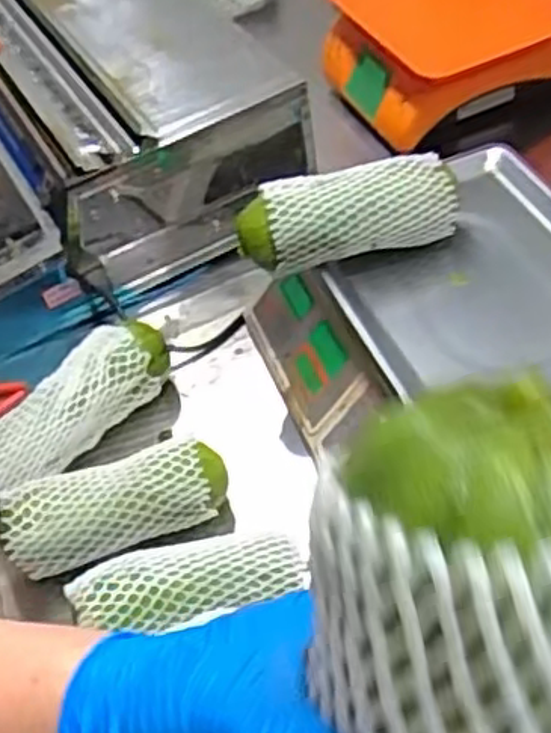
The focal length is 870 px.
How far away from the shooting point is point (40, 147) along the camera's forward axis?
0.986 meters

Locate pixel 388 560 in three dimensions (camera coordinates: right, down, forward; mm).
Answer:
(22, 38, 168)

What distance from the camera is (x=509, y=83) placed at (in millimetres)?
1092

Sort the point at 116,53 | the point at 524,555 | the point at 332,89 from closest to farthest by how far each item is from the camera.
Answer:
the point at 524,555
the point at 116,53
the point at 332,89

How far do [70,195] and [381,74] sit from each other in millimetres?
449

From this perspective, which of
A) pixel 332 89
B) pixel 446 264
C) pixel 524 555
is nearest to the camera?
pixel 524 555

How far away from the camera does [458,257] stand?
91.1 centimetres

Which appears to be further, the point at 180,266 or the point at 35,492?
the point at 180,266

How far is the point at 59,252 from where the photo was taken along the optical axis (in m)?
0.922

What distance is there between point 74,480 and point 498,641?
624mm

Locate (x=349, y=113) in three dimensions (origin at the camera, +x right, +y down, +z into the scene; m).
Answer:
(0.098, -0.331, 1.199)

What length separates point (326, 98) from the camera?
119.6cm

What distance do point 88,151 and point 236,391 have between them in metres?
0.396

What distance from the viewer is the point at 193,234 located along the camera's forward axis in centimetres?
99.0

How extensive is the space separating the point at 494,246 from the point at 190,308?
1.163 feet

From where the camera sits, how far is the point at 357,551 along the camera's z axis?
0.573 feet

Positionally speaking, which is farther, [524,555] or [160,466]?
[160,466]

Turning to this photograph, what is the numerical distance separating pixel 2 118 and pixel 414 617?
94.7 centimetres

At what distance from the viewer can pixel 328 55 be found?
1244mm

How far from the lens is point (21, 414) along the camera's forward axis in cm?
79.2

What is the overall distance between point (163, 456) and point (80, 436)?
11.7 centimetres

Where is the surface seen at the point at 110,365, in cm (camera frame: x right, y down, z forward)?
(-15.6, 0.1, 83.3)

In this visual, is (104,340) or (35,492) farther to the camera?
(104,340)
